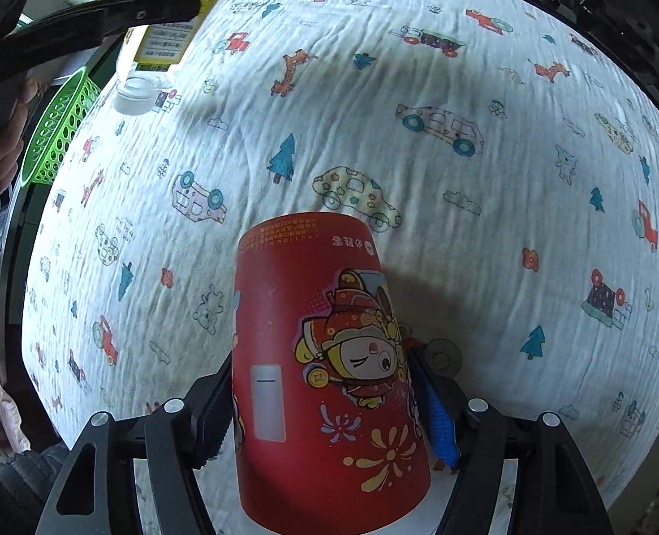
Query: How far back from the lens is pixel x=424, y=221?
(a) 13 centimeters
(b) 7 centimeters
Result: a
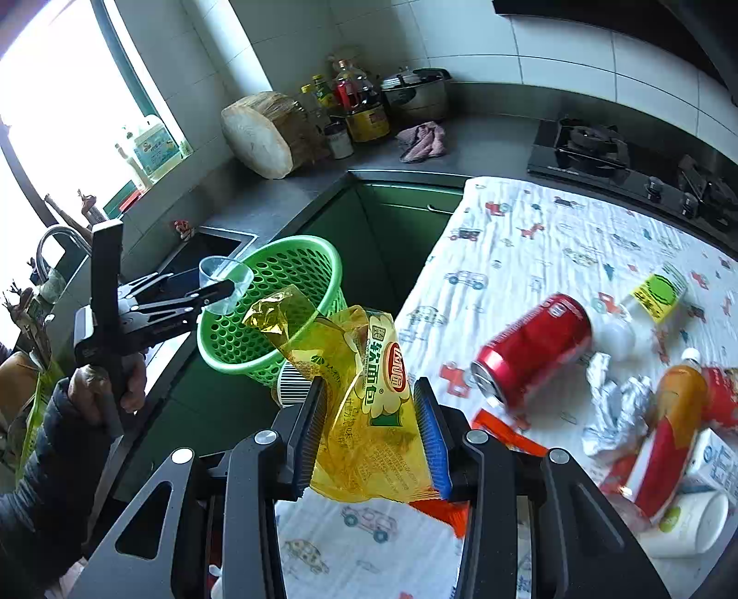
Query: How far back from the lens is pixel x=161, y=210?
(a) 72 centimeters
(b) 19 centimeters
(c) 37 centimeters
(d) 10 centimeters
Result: a
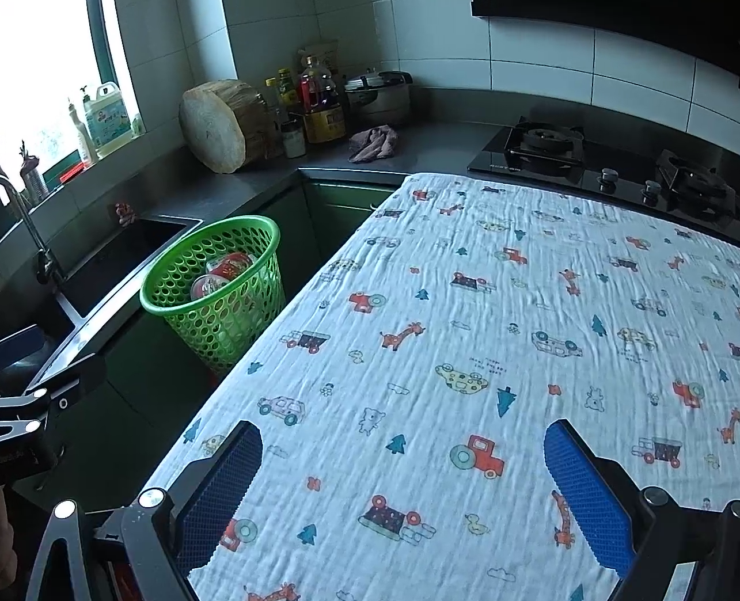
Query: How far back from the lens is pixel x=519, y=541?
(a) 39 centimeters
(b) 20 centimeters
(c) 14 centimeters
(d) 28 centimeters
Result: b
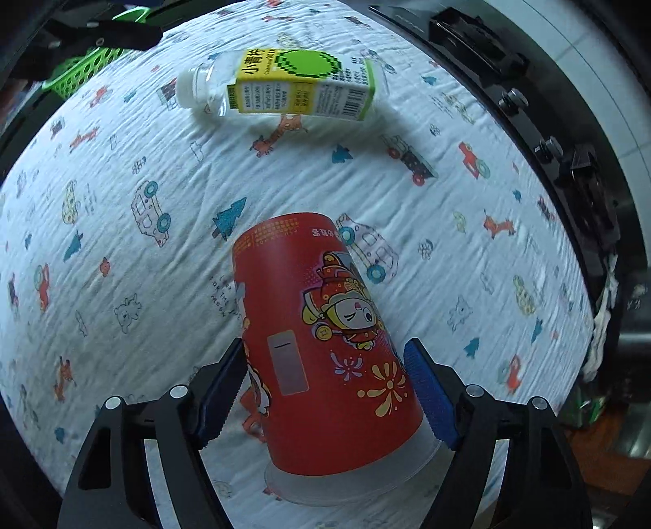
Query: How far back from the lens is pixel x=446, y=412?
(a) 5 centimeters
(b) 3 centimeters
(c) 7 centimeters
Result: c
